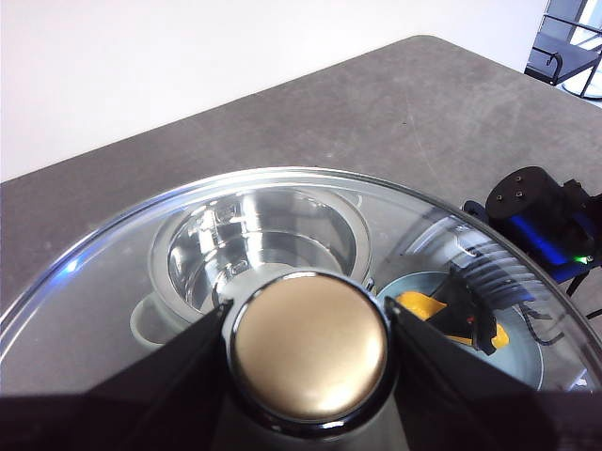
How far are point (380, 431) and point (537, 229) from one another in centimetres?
30.0

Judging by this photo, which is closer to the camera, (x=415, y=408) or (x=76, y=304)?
(x=415, y=408)

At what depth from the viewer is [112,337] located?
177 millimetres

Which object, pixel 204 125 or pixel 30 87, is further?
pixel 204 125

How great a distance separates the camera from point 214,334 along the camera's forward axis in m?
0.110

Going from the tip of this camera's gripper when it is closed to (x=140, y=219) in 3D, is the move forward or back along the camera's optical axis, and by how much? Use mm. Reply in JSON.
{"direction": "forward", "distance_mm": 53}

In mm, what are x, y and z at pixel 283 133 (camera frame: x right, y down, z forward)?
(-48, -180, 831)

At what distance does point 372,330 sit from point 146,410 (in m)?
0.053

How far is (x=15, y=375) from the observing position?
0.519ft

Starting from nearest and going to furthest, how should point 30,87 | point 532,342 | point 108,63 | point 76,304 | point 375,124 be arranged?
point 76,304 < point 532,342 < point 30,87 < point 108,63 < point 375,124

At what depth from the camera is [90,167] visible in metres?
0.764

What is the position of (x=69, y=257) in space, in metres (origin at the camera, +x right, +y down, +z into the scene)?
(-0.096, 0.013, 0.173)

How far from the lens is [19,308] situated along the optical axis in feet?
0.536

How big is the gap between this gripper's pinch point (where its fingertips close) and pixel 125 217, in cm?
9.9

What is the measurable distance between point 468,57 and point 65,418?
3.838 ft

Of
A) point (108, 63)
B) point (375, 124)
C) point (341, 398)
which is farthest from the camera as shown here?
point (375, 124)

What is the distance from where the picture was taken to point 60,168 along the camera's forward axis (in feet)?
2.504

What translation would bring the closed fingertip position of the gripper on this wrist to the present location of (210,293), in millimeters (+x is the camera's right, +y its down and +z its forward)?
(-43, 3, 54)

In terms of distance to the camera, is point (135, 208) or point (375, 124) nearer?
point (135, 208)

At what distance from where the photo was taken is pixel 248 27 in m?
0.846

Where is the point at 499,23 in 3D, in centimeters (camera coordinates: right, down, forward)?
(60.4, -64.4, 135.9)

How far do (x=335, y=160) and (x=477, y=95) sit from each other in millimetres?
388

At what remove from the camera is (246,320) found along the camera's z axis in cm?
10.5

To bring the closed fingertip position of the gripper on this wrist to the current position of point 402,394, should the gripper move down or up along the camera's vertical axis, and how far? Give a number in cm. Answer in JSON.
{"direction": "down", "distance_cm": 1.9}

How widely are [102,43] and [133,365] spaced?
29.81 inches

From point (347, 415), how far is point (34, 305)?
0.446 ft

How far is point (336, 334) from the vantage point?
0.104 metres
